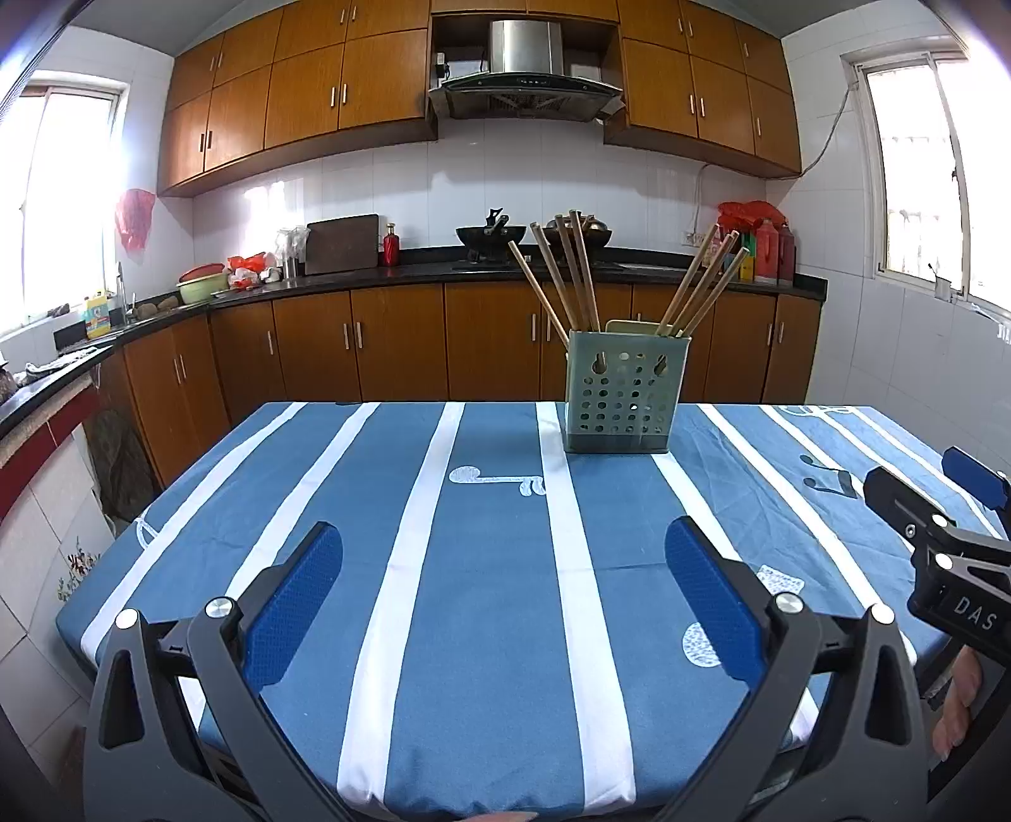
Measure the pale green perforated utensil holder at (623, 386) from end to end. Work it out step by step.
Real span ≈ 15.5 cm
Edges: (624, 453), (630, 321)
Span in the image = √((630 − 624)² + (453 − 321)²) = 132 px
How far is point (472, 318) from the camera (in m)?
1.49
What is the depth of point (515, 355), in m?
1.56
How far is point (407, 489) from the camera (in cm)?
37.5
